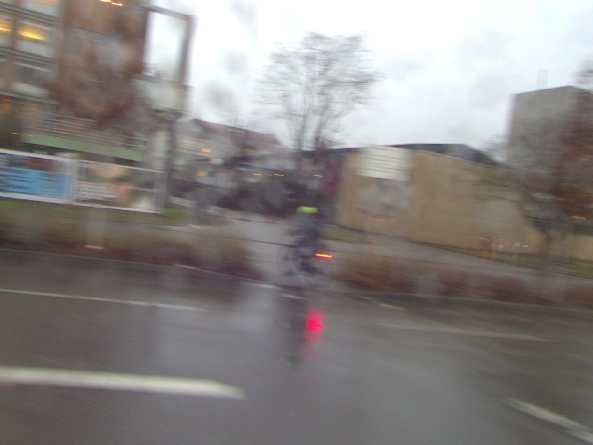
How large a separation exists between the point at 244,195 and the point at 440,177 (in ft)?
65.8

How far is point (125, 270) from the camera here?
958 cm

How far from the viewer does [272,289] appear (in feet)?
31.3

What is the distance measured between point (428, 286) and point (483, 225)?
81.9ft

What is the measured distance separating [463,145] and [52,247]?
5114cm

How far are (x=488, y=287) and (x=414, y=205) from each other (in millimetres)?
19051

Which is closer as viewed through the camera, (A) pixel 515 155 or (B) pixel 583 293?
(B) pixel 583 293

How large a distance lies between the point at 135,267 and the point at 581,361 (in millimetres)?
7934

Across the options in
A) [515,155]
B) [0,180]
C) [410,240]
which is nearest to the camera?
[0,180]

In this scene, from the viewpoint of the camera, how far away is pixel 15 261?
9.05 meters

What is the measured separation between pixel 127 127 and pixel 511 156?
711 inches

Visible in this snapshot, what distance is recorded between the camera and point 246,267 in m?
10.4

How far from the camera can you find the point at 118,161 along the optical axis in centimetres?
1990

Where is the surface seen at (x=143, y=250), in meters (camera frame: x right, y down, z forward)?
(-3.31, 0.59, 10.14)

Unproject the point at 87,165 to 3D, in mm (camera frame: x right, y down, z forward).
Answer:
(-8244, -2152, 18328)

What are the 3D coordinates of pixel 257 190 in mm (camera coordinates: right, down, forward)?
(-3745, -2873, 44832)

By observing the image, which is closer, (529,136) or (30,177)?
(30,177)

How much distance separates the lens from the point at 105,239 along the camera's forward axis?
11.0m

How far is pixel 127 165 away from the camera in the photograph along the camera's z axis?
20033 mm

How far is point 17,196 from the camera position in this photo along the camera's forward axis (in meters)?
17.6

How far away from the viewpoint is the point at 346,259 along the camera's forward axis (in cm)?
1219

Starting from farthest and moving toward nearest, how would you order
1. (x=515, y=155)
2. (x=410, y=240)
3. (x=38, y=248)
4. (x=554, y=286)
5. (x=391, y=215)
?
(x=391, y=215) > (x=410, y=240) > (x=515, y=155) > (x=554, y=286) > (x=38, y=248)

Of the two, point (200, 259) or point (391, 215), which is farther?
point (391, 215)
